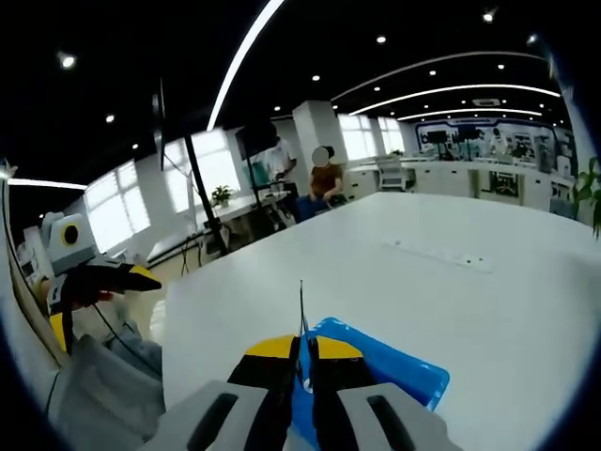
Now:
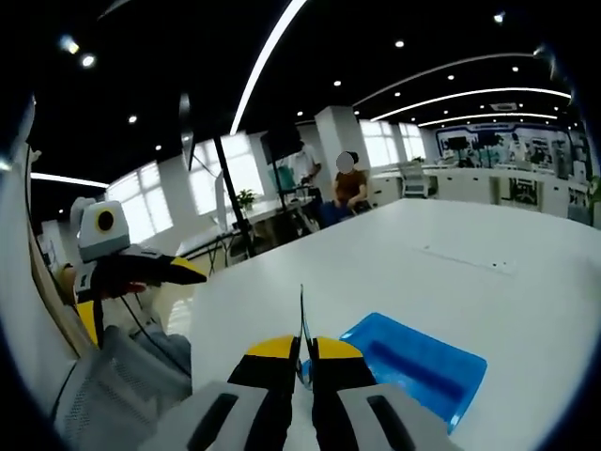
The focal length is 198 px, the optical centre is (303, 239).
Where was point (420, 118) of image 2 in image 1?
[399, 113]
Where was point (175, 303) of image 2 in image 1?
[157, 302]
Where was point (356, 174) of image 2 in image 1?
[332, 168]
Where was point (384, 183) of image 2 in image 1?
[361, 176]
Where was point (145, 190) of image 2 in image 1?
[122, 190]
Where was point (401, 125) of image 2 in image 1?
[380, 119]
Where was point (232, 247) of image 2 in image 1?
[208, 245]
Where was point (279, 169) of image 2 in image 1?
[253, 165]
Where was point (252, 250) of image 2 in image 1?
[227, 247]
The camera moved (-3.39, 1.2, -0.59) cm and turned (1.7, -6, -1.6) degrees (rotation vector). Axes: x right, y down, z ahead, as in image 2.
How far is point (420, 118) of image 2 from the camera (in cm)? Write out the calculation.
Match in image 1: (399, 113)
Lens distortion: too large to triangulate
Depth ≈ 450.9 cm
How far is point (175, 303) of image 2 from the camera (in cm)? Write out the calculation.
Match in image 1: (157, 302)
Lens distortion: too large to triangulate
Depth ≈ 205.2 cm
